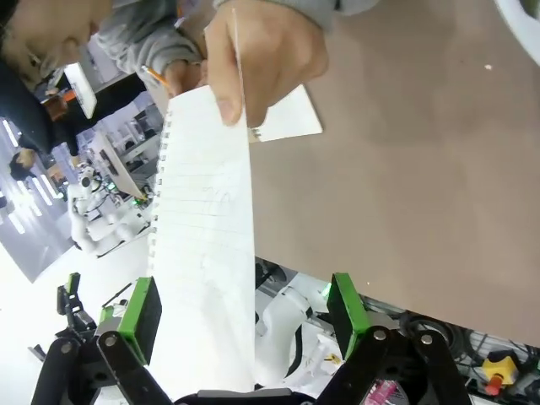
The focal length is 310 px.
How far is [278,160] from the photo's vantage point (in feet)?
1.674

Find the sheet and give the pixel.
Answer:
(207, 245)

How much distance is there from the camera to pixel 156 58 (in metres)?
0.454

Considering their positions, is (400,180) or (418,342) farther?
(400,180)

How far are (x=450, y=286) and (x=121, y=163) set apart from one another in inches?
85.13

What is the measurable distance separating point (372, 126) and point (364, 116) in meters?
0.016

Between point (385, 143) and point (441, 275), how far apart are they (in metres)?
0.205

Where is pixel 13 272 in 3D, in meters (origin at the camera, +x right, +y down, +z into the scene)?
(-2.903, 0.718, 2.530)

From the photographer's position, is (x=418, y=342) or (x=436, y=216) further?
(x=436, y=216)

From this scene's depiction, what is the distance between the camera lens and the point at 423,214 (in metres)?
0.345

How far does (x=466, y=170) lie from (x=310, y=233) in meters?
0.349

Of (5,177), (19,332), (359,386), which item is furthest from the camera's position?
(5,177)

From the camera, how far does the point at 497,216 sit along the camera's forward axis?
26.2 cm

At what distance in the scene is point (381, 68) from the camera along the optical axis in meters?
0.271

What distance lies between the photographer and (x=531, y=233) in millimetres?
234

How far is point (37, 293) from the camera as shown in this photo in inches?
101.85

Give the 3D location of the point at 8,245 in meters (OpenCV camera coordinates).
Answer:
(-3.109, 0.445, 2.673)

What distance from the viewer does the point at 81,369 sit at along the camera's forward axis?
0.084m
